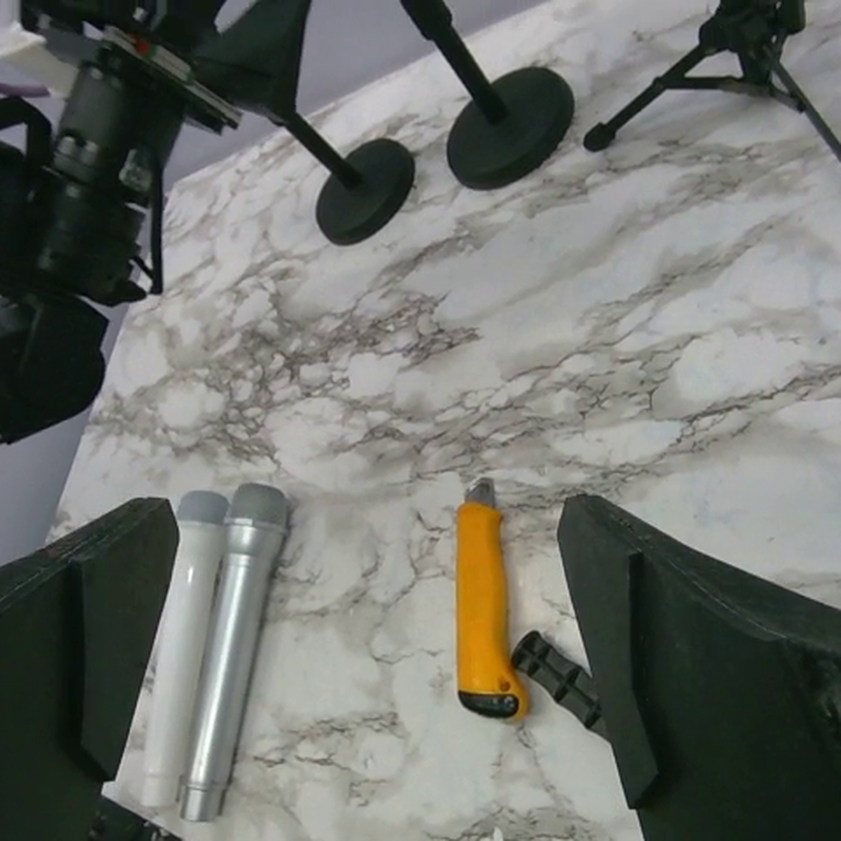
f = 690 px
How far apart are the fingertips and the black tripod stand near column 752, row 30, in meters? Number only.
0.384

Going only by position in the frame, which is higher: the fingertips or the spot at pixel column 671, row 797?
the fingertips

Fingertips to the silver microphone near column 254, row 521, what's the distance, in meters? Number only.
0.375

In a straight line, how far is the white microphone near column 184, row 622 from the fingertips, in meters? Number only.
0.431

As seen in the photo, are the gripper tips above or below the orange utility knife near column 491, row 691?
above

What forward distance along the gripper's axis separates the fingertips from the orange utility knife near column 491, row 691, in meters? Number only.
0.045

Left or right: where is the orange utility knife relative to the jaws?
right

